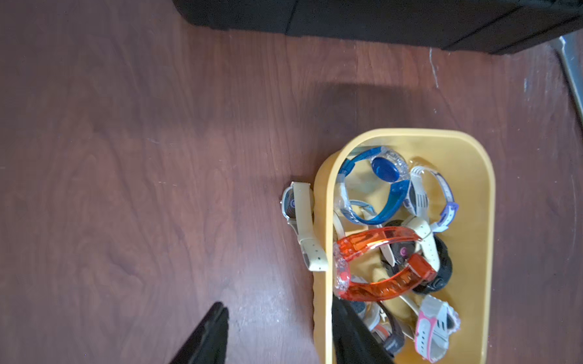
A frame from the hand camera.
### What's the z-distance of the spot at x=137, y=154 from the camera? Round it.
20cm

### What's the z-distance of the spot at x=485, y=162 from the camera? Round it.
21cm

### What's the z-distance of the spot at x=143, y=58 from the camera? Round it.
19cm

### What's the z-distance of the spot at x=506, y=93 from the camera? Round it.
29cm

### What's the z-distance of the spot at x=264, y=261 from the camera? Round it.
23cm

### What's the z-distance of the spot at x=51, y=81 from the camera? Round it.
18cm

### Say the depth of the spot at x=371, y=116. Round it.
25cm

### Estimate the distance that separates the spot at x=137, y=154 and the spot at x=506, y=93. Round it.
44cm

